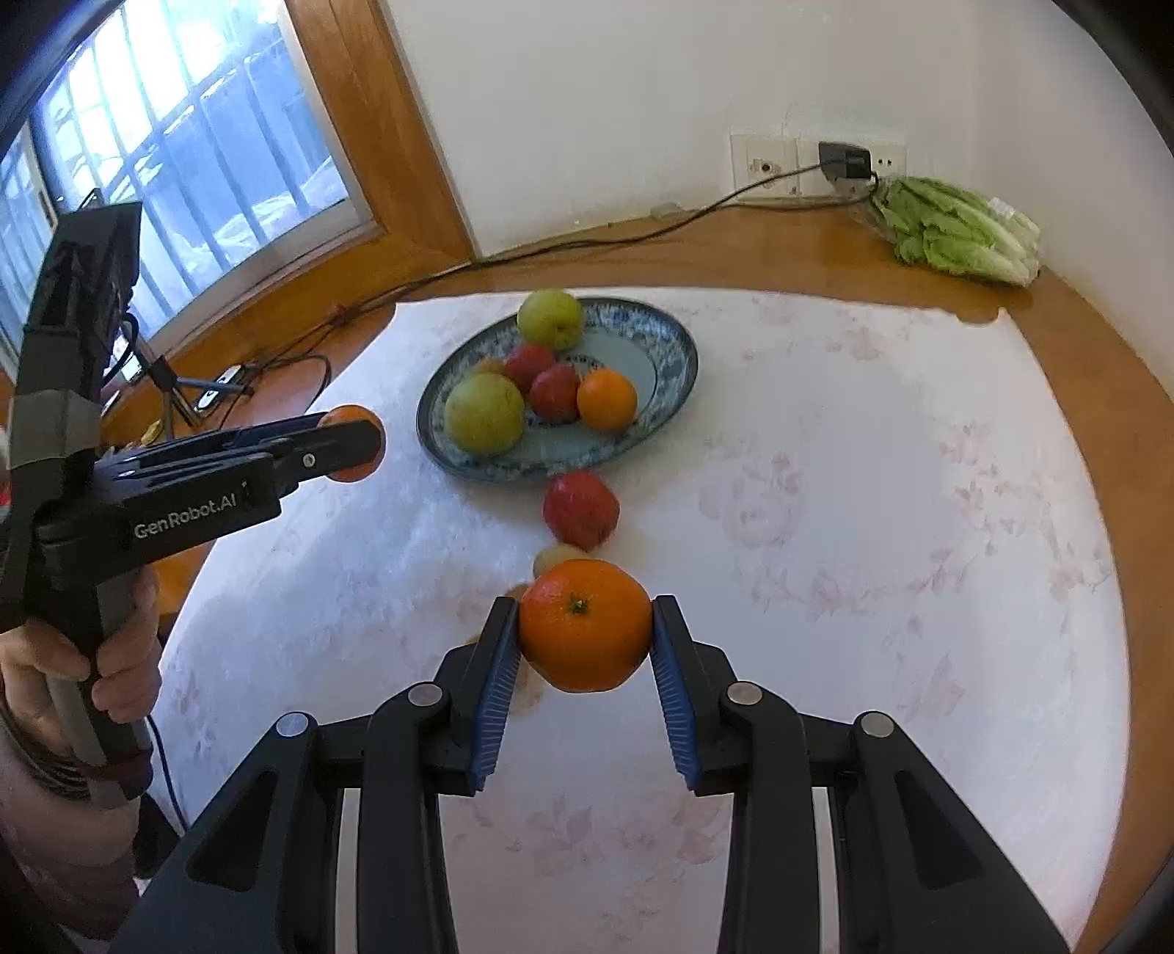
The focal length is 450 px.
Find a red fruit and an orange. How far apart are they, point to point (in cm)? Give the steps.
Red fruit: pixel (580, 511), depth ≈ 19.0 cm
Orange: pixel (585, 617), depth ≈ 10.4 cm
Difference in the image plane ≈ 2.2 cm
Depth difference = 19.0 - 10.4 = 8.6 cm
Distance = sqrt(difference in the image plane^2 + depth difference^2) = sqrt(2.2^2 + 8.6^2) = 8.9 cm
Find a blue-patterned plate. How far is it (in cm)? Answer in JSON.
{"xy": [633, 339], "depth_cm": 29.0}
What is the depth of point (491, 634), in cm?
10.1
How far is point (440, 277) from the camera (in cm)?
49.0
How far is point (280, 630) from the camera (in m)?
0.212
